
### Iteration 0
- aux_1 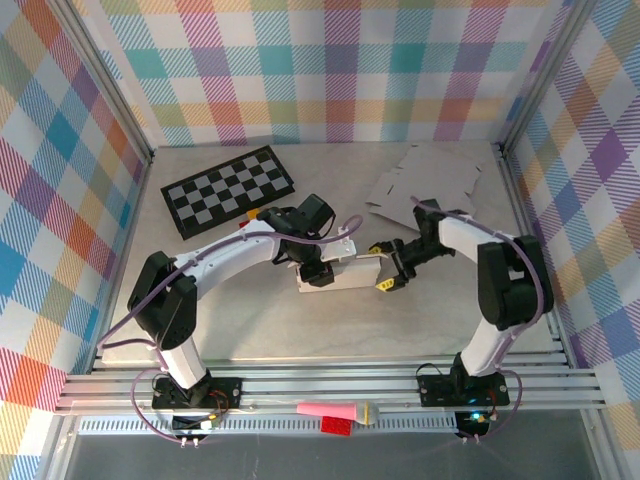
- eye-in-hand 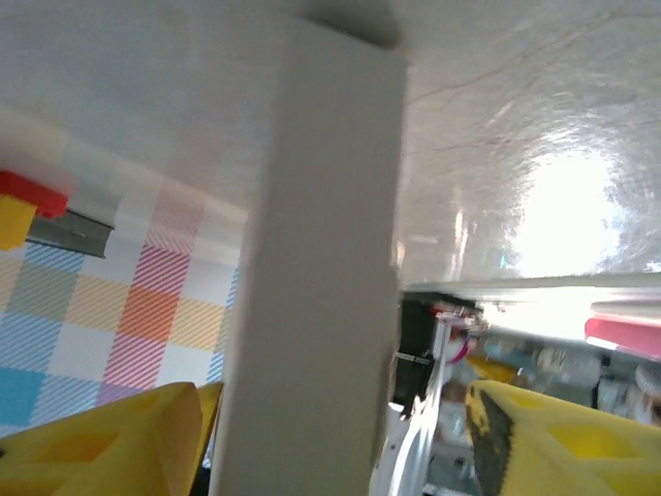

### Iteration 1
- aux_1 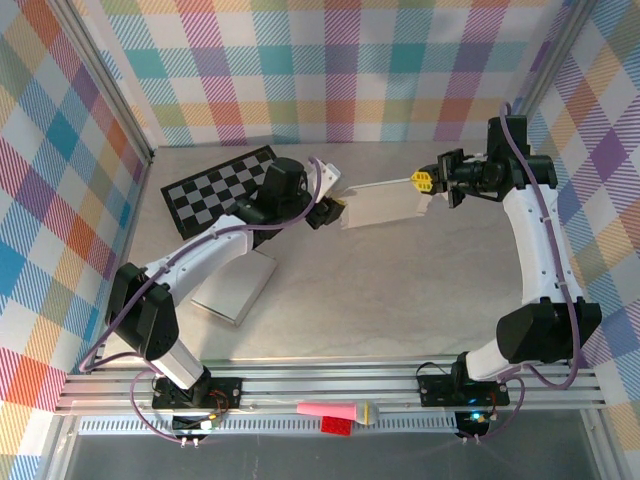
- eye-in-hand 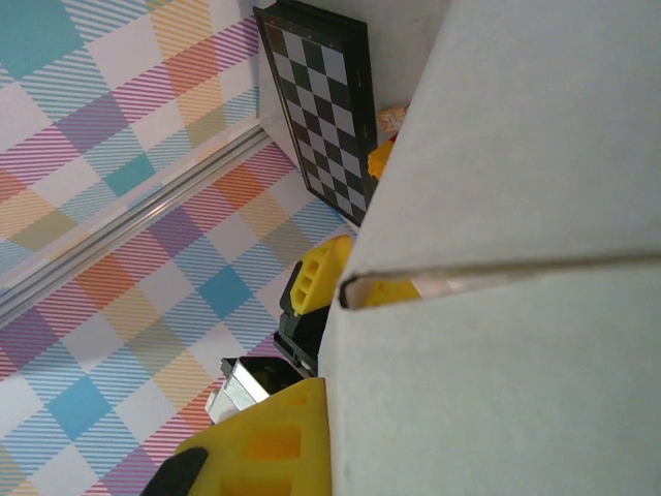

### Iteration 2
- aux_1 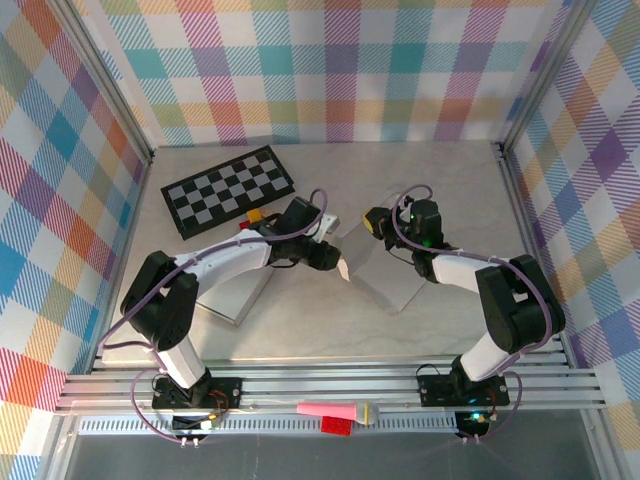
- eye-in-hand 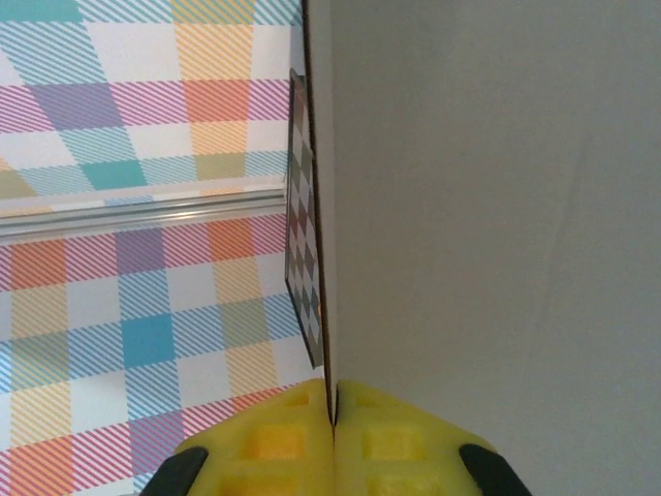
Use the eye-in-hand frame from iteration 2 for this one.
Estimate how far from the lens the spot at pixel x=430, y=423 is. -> 2.8 inches
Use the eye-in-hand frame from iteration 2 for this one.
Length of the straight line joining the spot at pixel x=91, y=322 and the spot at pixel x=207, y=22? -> 22.1 inches
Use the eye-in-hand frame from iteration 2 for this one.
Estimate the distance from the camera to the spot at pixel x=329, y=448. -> 2.5 inches
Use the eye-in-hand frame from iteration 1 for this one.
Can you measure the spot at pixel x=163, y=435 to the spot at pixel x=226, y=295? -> 11.6 inches
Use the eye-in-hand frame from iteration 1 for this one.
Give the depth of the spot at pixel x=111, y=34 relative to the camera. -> 19.6 inches
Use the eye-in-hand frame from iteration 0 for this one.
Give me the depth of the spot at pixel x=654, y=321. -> 11.9 inches
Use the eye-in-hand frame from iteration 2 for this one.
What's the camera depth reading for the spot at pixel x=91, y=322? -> 28.7 inches
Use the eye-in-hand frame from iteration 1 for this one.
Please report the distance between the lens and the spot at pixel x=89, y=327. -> 32.1 inches
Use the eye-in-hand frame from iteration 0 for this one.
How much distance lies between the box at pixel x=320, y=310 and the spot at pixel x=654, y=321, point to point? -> 13.3 inches
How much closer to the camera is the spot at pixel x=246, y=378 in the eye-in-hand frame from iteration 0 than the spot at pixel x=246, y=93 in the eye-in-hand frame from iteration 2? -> 19.3 inches
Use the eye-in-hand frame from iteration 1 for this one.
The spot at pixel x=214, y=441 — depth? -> 2.6 inches
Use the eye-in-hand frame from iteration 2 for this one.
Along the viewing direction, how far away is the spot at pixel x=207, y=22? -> 17.5 inches
